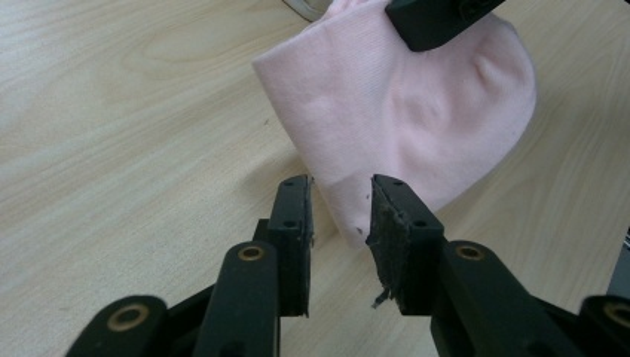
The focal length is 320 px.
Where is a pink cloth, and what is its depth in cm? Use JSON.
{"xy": [403, 115], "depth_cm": 12.3}
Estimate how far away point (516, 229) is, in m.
0.17
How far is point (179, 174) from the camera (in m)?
0.14
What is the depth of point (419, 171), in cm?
12.4
